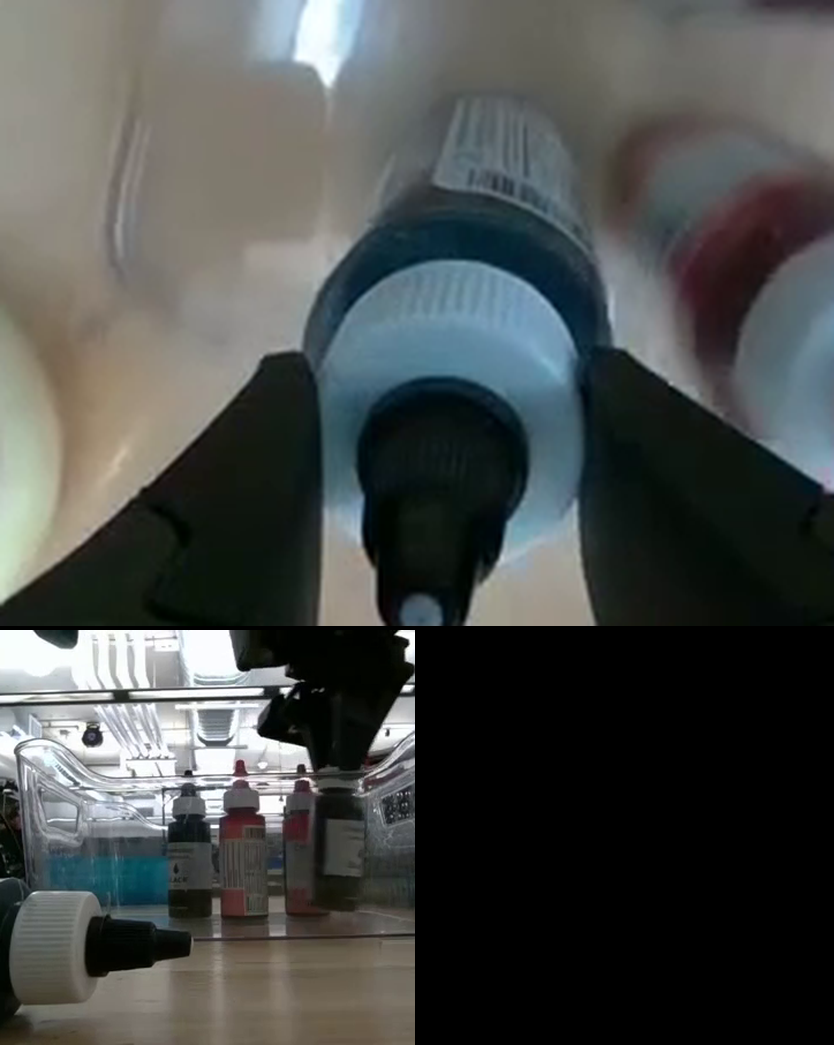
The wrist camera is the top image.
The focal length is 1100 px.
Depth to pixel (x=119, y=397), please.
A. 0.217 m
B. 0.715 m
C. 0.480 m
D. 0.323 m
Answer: A
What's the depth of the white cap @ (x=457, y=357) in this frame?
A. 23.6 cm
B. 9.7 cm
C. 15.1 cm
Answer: B
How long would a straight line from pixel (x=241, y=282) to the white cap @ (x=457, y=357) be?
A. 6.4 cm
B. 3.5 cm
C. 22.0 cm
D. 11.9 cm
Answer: D
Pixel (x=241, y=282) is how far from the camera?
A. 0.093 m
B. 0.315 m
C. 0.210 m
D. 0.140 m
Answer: C
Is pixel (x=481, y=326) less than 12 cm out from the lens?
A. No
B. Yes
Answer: B
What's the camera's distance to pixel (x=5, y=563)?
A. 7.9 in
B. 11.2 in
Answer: A
